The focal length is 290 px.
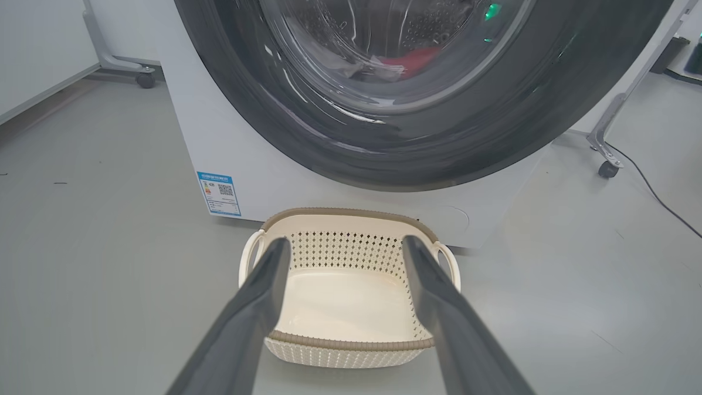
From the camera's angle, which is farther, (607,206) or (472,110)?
(607,206)

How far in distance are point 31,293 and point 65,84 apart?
68.4 centimetres

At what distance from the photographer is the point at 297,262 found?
1.523 feet

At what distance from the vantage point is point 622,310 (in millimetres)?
563

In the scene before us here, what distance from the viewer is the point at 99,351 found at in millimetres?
355

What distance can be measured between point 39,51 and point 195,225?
681 mm

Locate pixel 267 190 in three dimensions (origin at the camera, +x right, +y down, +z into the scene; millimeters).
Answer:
(-133, -11, 459)

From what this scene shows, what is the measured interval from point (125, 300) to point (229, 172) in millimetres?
252

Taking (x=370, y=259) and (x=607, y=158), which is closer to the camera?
(x=370, y=259)

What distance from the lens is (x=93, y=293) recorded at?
40.5 cm

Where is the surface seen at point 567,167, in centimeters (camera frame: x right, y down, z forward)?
(68.1, -9.4, 91.4)

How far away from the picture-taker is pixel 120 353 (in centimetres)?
36.2

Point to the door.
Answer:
[248, 105]

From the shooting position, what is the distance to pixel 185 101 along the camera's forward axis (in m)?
0.363

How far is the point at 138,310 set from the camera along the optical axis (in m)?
0.407

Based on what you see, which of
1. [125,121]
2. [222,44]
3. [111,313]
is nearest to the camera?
[222,44]

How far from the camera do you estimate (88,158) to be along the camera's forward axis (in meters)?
0.590

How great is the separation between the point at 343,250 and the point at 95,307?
0.379m
